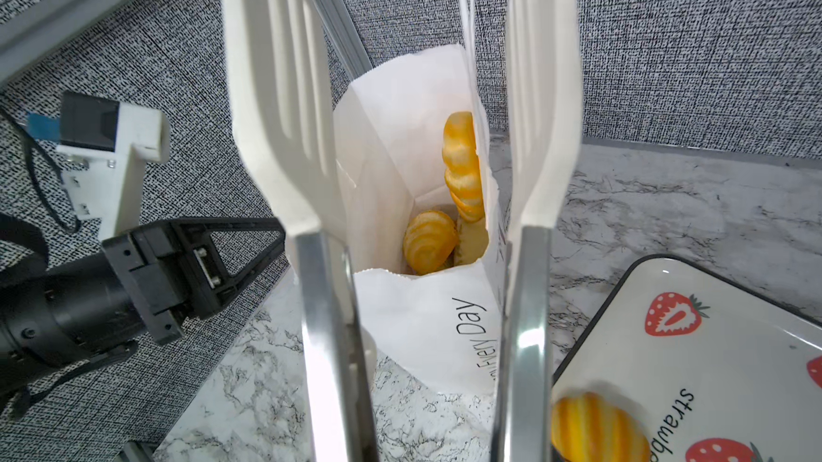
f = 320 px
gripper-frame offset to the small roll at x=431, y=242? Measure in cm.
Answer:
0.5 cm left, then 7.4 cm down, then 26.5 cm forward
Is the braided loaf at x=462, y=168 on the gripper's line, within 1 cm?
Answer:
no
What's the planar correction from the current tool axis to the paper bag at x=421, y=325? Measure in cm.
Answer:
1.0 cm left, then 6.0 cm down
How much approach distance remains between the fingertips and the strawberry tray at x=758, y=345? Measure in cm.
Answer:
17.6 cm
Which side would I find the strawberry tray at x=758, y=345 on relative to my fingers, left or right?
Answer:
right
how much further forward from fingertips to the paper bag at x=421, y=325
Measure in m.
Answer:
0.113 m
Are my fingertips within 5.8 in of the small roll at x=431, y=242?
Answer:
no
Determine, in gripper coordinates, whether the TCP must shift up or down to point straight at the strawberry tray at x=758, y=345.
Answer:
down
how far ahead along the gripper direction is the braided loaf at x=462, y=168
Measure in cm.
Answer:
26.1 cm
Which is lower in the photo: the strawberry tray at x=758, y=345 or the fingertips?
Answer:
the fingertips
